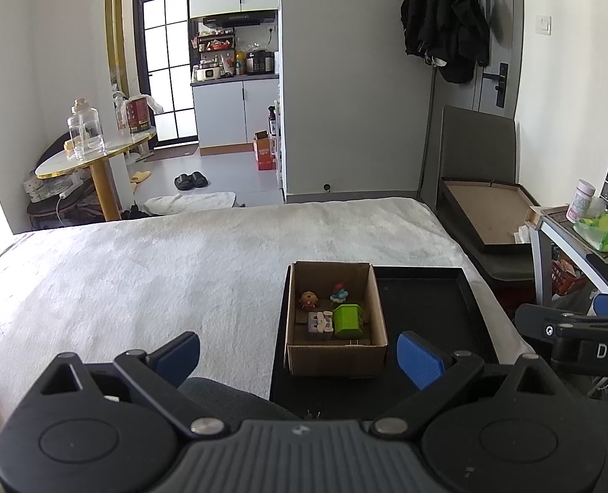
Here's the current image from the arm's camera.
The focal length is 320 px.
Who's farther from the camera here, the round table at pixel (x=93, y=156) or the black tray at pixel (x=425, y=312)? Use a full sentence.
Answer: Measured from the camera, the farther of the round table at pixel (x=93, y=156) and the black tray at pixel (x=425, y=312) is the round table.
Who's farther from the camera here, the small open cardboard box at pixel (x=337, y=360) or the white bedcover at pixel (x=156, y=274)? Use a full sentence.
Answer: Measured from the camera, the farther of the small open cardboard box at pixel (x=337, y=360) and the white bedcover at pixel (x=156, y=274) is the white bedcover.
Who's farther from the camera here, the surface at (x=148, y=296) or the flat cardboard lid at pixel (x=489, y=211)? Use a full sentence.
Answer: Measured from the camera, the farther of the surface at (x=148, y=296) and the flat cardboard lid at pixel (x=489, y=211) is the flat cardboard lid at pixel (x=489, y=211).
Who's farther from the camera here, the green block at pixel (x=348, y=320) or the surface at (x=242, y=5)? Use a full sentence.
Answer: Measured from the camera, the farther of the green block at pixel (x=348, y=320) and the surface at (x=242, y=5) is the surface at (x=242, y=5).
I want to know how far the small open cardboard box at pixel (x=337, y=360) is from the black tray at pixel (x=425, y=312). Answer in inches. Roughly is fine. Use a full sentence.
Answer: In the real scene, the small open cardboard box at pixel (x=337, y=360) and the black tray at pixel (x=425, y=312) are separated by 10 in, point to point.
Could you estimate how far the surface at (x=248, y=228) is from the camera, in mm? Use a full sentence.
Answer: The estimated depth of the surface at (x=248, y=228) from the camera is 897 mm.
